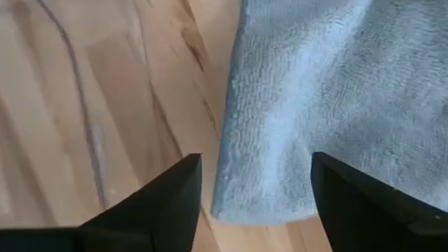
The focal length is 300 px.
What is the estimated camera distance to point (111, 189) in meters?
0.242

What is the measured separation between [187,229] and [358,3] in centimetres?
15.9

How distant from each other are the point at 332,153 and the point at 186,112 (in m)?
0.102

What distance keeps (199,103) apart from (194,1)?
6.9 cm

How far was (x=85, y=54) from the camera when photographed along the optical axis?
0.221m

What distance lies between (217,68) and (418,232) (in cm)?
16.4

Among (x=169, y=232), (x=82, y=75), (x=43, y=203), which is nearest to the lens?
(x=169, y=232)

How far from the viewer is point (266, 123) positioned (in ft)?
0.558

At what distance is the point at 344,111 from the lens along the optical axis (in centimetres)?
18.8

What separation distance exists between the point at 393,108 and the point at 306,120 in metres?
0.053

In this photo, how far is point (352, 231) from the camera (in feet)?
0.255

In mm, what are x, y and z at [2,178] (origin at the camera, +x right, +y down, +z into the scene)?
(-192, 45, 264)

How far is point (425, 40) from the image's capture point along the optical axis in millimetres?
170

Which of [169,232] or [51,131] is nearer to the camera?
[169,232]

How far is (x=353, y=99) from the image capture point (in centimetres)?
18.6

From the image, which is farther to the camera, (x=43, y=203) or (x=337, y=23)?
(x=43, y=203)

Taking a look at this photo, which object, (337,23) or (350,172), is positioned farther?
(337,23)

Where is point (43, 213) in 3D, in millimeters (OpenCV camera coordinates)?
(-154, 75, 262)

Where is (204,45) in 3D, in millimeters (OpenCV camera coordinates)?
(-13, -54, 201)

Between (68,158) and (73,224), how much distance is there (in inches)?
2.28

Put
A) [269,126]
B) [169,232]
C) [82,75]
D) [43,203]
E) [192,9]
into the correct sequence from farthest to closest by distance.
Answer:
[43,203] → [82,75] → [192,9] → [269,126] → [169,232]

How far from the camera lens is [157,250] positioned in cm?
6.2

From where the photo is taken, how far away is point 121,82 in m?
0.220
